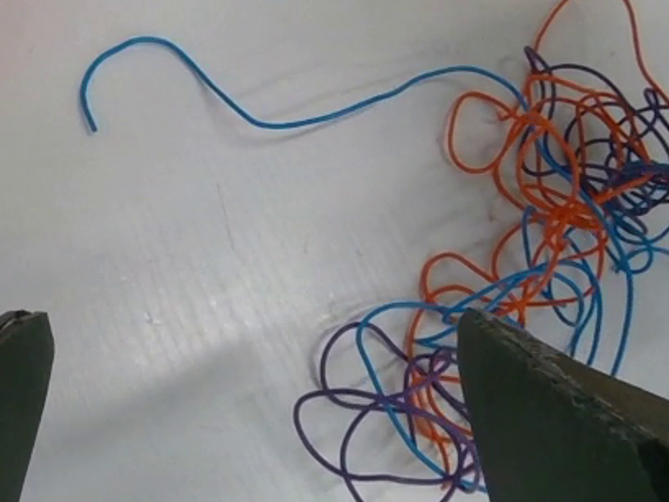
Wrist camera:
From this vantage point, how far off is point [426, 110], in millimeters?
Depth: 281 millimeters.

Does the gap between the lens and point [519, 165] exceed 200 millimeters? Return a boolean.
true

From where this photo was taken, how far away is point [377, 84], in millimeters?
275 millimeters from the camera.

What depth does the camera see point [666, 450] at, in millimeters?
About 81 millimeters.

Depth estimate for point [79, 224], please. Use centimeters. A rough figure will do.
It's roughly 23 centimeters from the lens.

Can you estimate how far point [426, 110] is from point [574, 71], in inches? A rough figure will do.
My estimate is 3 inches.

